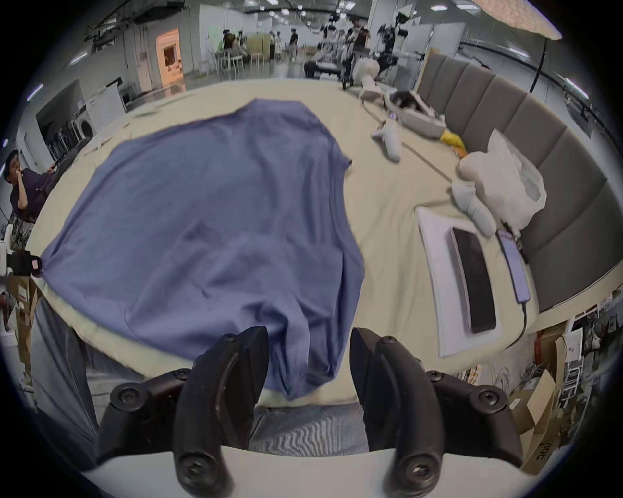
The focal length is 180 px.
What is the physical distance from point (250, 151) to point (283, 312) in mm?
266

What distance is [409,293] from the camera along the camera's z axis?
0.598ft

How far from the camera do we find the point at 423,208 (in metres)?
0.25

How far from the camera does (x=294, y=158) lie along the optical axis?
0.27 meters

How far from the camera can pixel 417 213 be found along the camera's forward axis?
0.24 m

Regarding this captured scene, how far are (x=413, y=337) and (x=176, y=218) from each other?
0.32 meters

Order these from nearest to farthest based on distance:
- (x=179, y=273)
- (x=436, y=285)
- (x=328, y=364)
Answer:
(x=328, y=364) → (x=179, y=273) → (x=436, y=285)

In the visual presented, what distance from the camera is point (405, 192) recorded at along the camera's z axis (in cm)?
26.4

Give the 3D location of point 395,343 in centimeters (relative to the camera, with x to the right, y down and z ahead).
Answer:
(4.3, 4.8, 8.0)

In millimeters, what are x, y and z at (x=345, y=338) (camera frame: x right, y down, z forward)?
(29, 79, 148)

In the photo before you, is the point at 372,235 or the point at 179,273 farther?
the point at 372,235

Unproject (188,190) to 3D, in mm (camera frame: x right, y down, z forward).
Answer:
(-180, -86, 222)

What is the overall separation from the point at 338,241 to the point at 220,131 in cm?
34.8

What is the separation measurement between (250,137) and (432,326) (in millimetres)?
412

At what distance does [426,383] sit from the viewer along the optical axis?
48 millimetres

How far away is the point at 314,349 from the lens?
14.3 cm

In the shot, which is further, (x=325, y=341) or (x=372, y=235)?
(x=372, y=235)

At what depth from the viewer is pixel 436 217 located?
0.25 metres

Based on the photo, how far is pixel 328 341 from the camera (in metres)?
0.15

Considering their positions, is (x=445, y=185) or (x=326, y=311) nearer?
(x=326, y=311)

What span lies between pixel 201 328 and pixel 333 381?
12.6cm

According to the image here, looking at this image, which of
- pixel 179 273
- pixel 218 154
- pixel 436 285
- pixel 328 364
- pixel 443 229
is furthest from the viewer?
pixel 218 154

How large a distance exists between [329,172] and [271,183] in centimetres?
8.7
